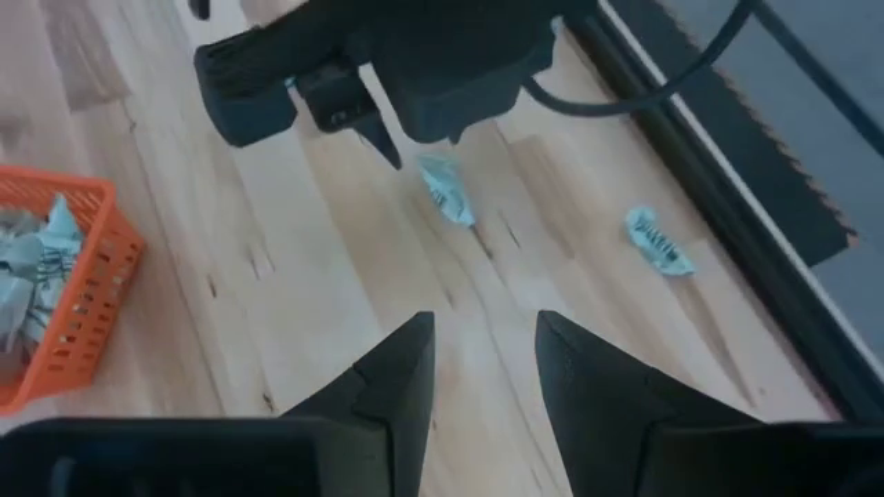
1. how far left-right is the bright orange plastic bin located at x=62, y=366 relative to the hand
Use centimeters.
Left 19.4 centimeters
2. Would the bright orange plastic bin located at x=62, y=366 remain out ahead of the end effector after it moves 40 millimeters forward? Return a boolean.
True
